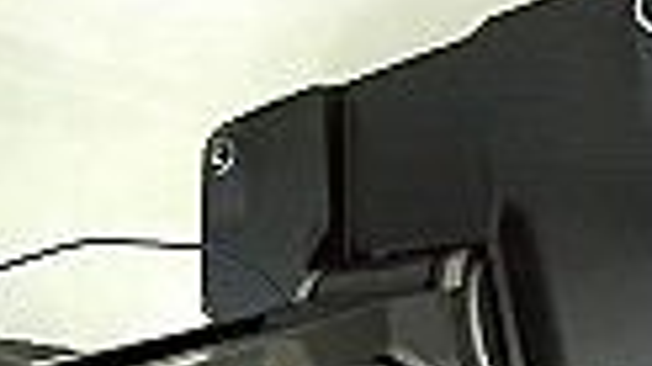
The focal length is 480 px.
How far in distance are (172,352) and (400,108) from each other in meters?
0.412

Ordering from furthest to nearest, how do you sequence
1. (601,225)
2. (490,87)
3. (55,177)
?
(55,177), (490,87), (601,225)

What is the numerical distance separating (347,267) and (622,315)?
0.233 metres

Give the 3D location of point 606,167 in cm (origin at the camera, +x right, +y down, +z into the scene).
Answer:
(23.9, -1.4, 39.7)

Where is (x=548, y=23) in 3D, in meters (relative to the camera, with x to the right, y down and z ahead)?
(0.208, -0.149, 0.436)

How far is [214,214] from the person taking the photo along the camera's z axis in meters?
0.680

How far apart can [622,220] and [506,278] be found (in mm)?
109

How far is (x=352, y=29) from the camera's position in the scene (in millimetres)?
872

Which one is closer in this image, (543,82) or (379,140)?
(543,82)

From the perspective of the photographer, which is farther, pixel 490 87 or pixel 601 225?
pixel 490 87

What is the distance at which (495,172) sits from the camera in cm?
43.9

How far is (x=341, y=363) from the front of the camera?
27.2 cm

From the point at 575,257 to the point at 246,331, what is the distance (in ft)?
0.924

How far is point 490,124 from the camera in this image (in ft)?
1.479

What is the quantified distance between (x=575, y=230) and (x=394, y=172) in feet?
0.702

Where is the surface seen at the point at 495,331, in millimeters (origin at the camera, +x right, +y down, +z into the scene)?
(136, 119, 379)

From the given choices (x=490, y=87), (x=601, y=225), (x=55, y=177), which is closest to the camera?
(x=601, y=225)

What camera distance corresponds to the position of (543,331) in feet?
1.310

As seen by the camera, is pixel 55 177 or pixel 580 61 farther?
pixel 55 177

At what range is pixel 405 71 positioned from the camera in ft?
1.931

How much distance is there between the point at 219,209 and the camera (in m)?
0.674

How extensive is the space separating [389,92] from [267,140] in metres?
0.173

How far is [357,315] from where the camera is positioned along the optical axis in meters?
0.296
